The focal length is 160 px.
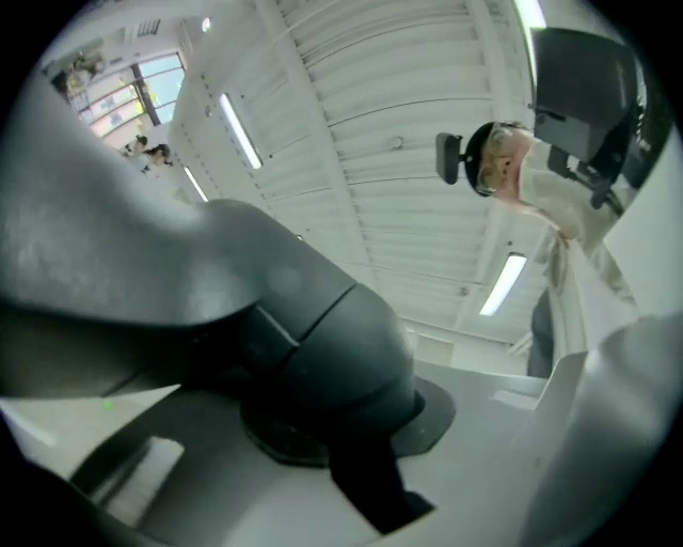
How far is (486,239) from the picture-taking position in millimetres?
1424

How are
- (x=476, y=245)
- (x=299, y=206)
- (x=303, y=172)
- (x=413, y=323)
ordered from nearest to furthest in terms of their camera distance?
(x=476, y=245) → (x=303, y=172) → (x=299, y=206) → (x=413, y=323)

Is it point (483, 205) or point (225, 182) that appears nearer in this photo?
point (483, 205)

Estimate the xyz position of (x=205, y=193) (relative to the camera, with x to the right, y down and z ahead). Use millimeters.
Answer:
(-4400, -2528, 4006)

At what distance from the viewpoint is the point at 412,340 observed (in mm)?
3228

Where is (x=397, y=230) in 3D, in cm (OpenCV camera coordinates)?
(74.6, -55.1, 203.5)

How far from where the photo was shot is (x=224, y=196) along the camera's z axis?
11.552ft

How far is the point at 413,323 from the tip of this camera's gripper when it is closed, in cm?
384.7

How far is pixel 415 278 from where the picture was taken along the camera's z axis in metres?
2.48

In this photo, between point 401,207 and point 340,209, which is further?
point 340,209

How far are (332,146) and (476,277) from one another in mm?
2476

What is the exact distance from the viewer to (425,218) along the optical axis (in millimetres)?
1713

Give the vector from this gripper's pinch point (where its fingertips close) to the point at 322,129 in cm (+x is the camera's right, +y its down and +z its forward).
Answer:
(-21.5, -165.3, 135.2)

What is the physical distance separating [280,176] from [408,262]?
2441mm

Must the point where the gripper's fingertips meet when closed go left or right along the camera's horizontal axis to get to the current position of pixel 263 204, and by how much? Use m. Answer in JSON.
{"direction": "left", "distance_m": 1.659}

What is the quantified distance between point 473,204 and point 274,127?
2.60 metres

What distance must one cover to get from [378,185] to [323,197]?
856 mm

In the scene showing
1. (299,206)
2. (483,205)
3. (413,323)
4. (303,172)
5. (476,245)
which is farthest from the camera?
(413,323)

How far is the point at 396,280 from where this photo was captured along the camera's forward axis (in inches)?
108.58

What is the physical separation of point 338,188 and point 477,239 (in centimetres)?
181.0

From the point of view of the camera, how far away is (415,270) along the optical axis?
2367mm

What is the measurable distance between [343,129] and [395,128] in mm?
568

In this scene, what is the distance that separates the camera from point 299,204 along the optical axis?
8.449 feet

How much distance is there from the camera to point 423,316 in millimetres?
3124

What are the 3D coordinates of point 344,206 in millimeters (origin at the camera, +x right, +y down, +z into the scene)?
(41, -904, 2144)

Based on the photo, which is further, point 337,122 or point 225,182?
point 225,182

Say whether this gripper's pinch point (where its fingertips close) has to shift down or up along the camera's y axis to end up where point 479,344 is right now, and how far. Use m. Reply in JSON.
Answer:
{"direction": "down", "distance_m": 1.450}
